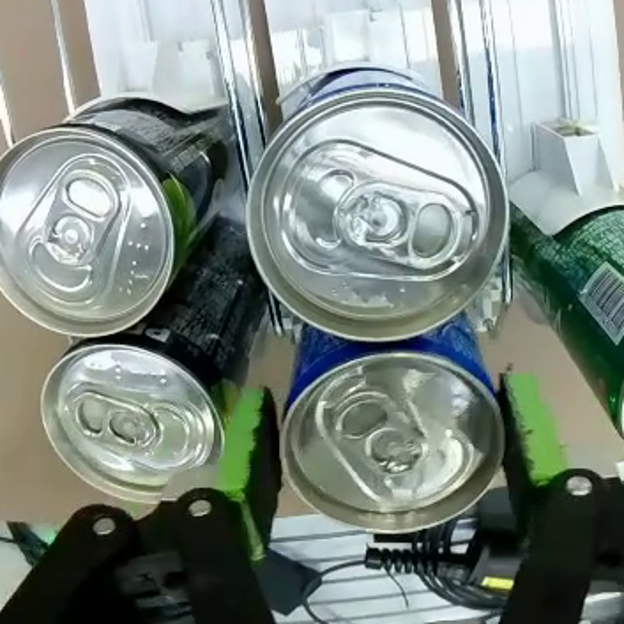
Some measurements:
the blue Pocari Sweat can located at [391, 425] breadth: 49 mm.
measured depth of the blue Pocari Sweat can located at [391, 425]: 138 mm.
